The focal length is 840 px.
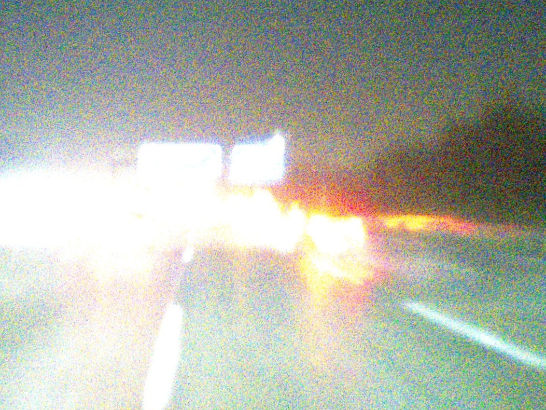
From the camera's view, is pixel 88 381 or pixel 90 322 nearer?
pixel 88 381

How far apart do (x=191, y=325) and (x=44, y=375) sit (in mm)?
3557

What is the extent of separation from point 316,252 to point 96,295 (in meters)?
13.5

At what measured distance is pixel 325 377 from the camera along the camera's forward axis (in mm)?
7779

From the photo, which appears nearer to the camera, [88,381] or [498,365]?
[88,381]

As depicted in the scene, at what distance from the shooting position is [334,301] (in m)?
13.9

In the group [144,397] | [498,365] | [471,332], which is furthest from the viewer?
[471,332]

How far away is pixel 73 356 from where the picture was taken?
8234 mm

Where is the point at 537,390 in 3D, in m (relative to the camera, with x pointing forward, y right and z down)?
(7.26, 2.20, 1.48)

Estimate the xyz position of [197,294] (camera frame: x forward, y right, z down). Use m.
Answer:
(14.41, -1.30, 1.46)

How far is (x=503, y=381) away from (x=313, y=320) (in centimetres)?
400

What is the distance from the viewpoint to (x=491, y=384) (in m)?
7.55

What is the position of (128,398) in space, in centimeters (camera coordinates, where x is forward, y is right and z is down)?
(660, -115, 147)

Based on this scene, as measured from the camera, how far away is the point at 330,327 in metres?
11.0

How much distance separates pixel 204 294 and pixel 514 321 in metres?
5.20

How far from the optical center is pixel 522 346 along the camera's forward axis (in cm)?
959

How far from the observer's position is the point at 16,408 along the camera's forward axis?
6.05 m

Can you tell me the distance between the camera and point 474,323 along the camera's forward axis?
11615 mm

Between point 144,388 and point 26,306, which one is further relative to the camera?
point 26,306

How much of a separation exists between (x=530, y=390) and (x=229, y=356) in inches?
112

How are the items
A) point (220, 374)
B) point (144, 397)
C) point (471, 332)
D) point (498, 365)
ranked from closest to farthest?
1. point (144, 397)
2. point (220, 374)
3. point (498, 365)
4. point (471, 332)

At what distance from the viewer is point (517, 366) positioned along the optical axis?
8.38 meters

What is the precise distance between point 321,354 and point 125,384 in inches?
94.1
